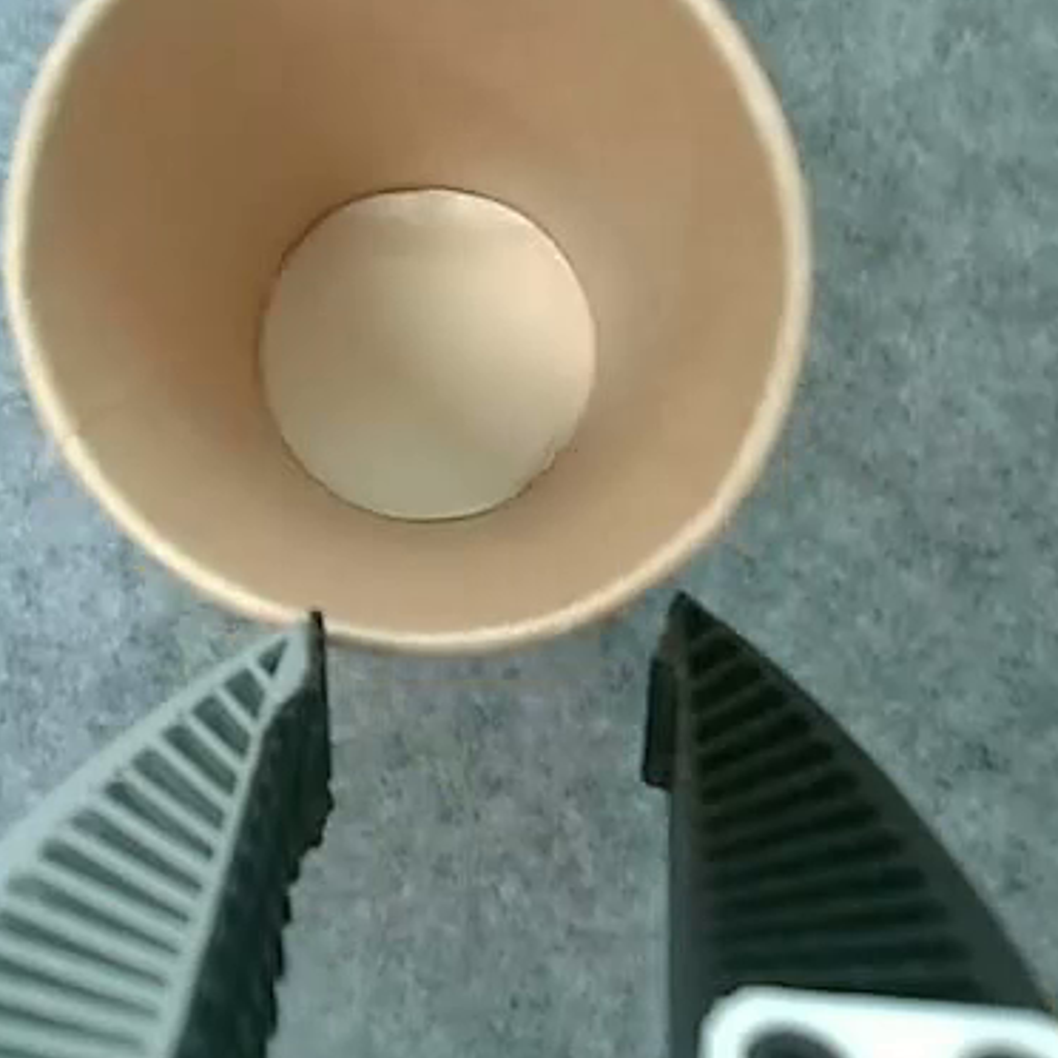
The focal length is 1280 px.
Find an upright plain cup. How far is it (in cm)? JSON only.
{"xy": [410, 243], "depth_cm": 19.2}
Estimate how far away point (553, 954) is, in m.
0.195
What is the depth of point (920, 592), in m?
0.197
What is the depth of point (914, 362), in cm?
19.7
